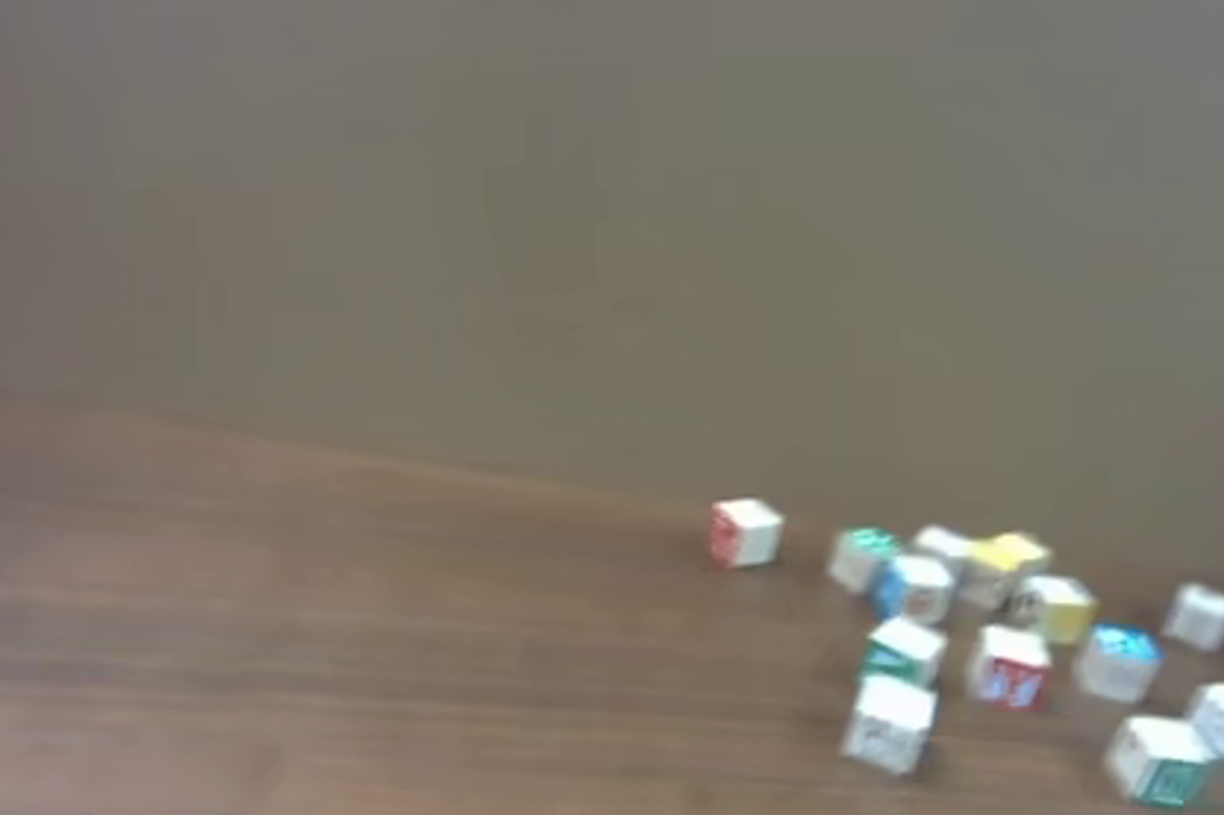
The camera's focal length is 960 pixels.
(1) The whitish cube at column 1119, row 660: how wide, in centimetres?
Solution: Around 3.7 cm
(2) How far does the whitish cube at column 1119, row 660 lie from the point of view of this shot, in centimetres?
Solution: Around 52.8 cm
